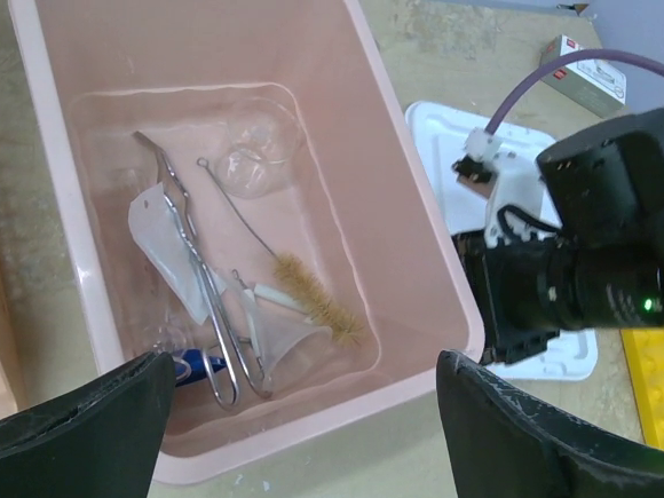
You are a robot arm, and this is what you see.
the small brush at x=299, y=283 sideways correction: Left by 1.6 centimeters.
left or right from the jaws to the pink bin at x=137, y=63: Left.
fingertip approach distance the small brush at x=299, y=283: 18.0 centimeters.
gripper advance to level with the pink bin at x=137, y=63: 26.6 centimeters.
